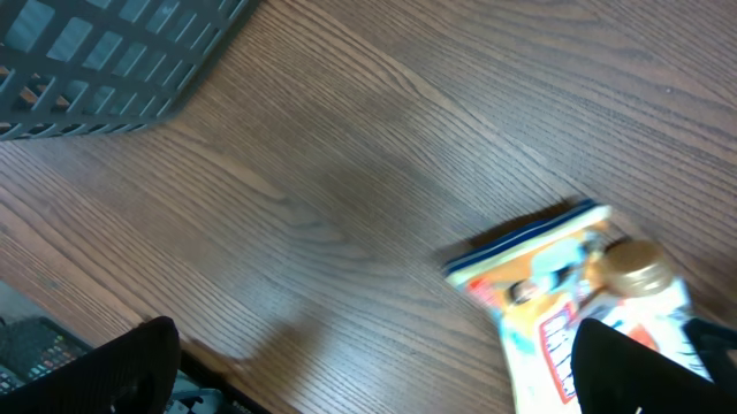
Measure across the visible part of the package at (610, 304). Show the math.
Physical size ≈ 15.7 cm
Endpoints: (505, 350), (676, 277)
Size in pixels = sqrt((676 - 505)^2 + (350 - 277)^2) = 186 px
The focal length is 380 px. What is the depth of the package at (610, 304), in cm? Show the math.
Depth = focal length * physical size / size in pixels = 380 * 15.7 / 186 = 32.1 cm
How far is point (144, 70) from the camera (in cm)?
25.9
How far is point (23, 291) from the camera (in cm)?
40.8
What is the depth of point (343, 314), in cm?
37.0
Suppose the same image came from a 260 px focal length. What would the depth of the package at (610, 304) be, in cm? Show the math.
Depth = focal length * physical size / size in pixels = 260 * 15.7 / 186 = 21.9 cm
